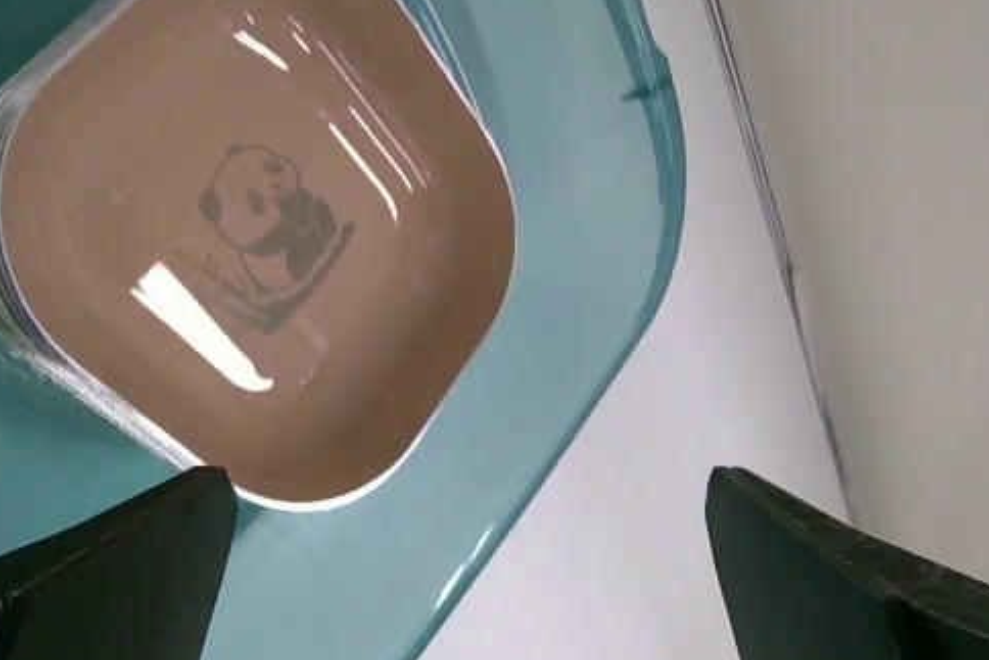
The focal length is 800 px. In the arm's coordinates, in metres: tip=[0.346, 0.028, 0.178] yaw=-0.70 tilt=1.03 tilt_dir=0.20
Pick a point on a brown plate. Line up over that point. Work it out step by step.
Brown plate: at (258, 215)
Going straight down, the gripper lands at: (169, 406)
Error right in the picture ≈ 0.038 m
Error up in the picture ≈ 0.058 m
Picture right, in the arm's axes = (cos(yaw), sin(yaw)) = (cos(-0.70), sin(-0.70)) = (0.765, -0.644)
Picture up, in the arm's axes = (-sin(yaw), cos(yaw)) = (0.644, 0.765)
Move = error right × picture right + error up × picture up = 0.038 × (0.765, -0.644) + 0.058 × (0.644, 0.765) = (0.066, 0.020) m
New position = tip + move = (0.346, 0.028) + (0.066, 0.020) = (0.412, 0.048) m
Distance to move = √(0.066² + 0.020²) = 0.069 m
Lined up before moving (within 0.02 m)? 0.069 ≥ 0.02, so no
